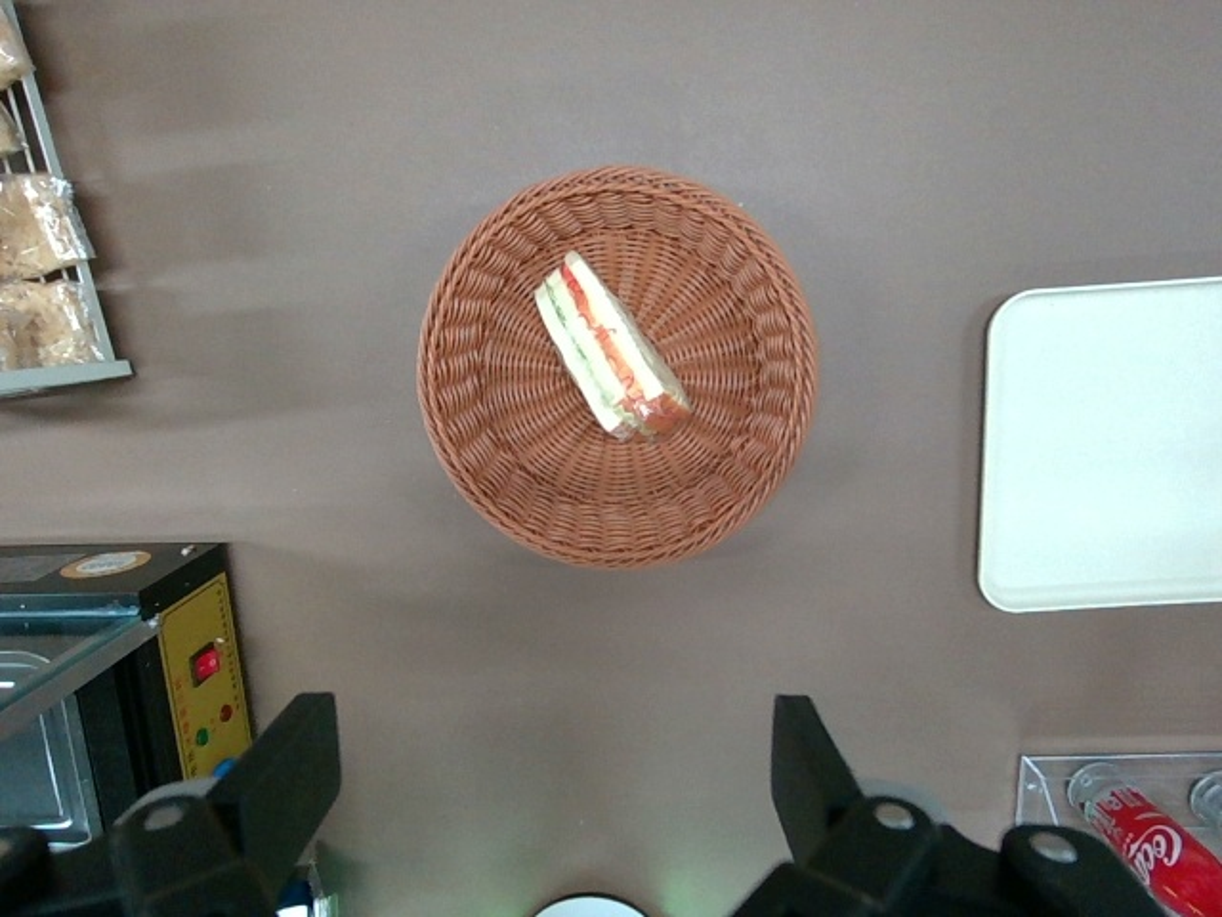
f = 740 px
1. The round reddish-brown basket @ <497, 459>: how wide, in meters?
0.291 m
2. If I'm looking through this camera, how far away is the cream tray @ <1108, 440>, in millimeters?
595 mm
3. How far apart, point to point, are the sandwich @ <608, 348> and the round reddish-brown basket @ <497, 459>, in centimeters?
15.4 cm
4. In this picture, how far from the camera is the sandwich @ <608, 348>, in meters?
0.492 m
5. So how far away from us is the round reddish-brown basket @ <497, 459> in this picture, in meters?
0.594 m
